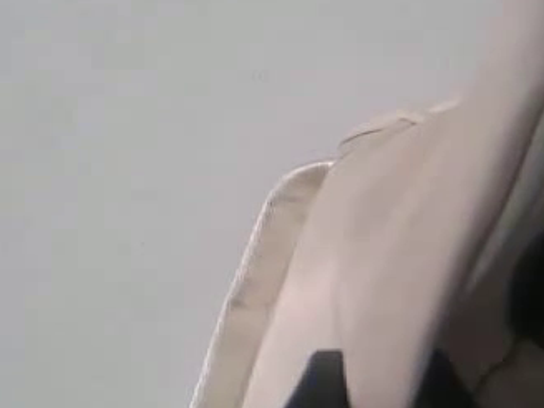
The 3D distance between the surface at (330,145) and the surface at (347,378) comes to 29 cm.
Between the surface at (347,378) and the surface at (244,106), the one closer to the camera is the surface at (347,378).
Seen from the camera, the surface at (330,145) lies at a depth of 39 cm.
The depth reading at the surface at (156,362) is 34 cm.
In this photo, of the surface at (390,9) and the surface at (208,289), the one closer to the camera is the surface at (208,289).
